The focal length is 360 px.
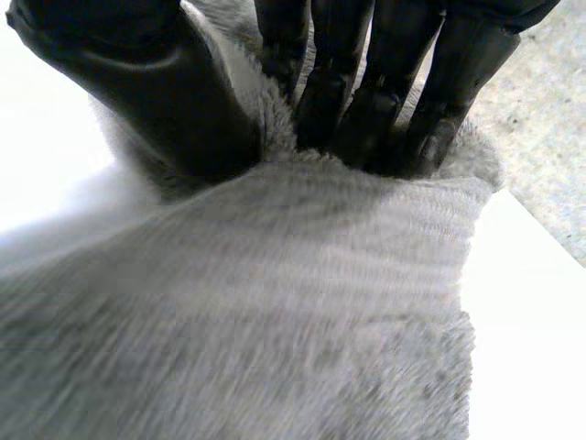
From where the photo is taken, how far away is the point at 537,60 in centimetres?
52.6

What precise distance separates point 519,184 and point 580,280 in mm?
169

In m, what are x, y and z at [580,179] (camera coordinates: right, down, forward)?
(0.431, -0.056, 0.530)

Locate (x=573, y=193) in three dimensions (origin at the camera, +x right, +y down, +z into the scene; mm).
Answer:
(428, -35, 538)

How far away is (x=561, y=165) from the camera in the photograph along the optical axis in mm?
538

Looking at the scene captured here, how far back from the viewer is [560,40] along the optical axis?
0.51 meters

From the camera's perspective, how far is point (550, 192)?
1.817 ft

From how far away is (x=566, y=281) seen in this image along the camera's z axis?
43.1 cm

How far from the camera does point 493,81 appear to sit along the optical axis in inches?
22.08

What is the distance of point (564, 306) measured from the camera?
14.31 inches

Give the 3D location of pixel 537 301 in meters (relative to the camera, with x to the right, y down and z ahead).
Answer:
(0.227, 0.077, 0.326)

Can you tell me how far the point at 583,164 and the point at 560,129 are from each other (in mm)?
60

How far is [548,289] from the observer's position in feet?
1.22

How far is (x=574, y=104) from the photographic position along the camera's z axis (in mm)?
514
